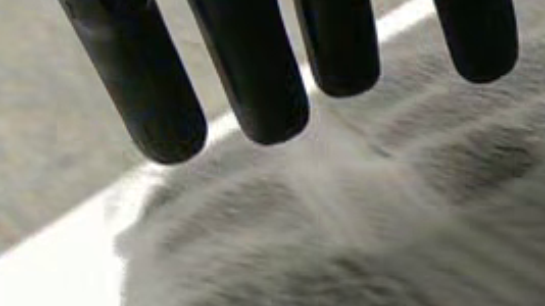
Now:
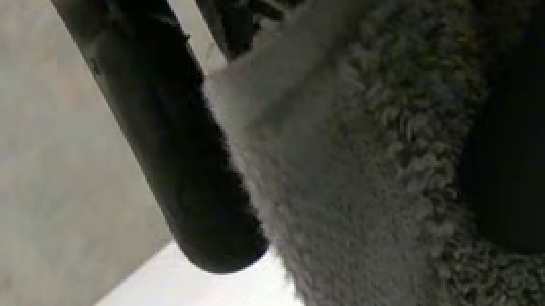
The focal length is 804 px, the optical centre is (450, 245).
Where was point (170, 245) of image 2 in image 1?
[11, 252]
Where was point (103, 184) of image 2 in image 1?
out of view
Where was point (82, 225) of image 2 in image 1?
out of view
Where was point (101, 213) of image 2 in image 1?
out of view
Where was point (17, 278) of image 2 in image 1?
out of view
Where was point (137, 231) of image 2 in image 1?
out of view
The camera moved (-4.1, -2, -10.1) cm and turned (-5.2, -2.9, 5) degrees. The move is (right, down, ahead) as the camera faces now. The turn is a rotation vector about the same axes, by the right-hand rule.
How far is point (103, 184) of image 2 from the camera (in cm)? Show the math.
Same point in image 1: out of view, so can't triangulate
Depth by eye ≈ 62.7 cm
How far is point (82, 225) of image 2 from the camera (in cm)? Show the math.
Same point in image 1: out of view, so can't triangulate
Depth by eye ≈ 62.9 cm
